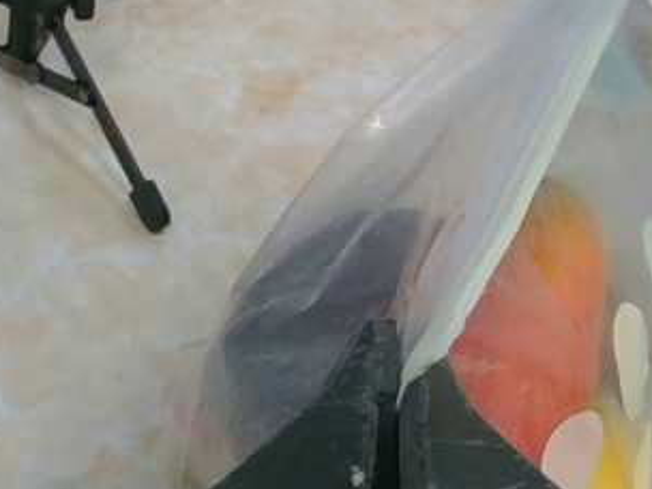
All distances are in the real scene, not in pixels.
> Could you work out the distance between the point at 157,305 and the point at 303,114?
Roughly 16.3 cm
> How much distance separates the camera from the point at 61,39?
Roughly 42.2 cm
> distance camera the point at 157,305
Roughly 39.9 cm
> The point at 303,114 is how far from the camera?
Roughly 51.5 cm
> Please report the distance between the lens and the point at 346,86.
Roughly 54.4 cm
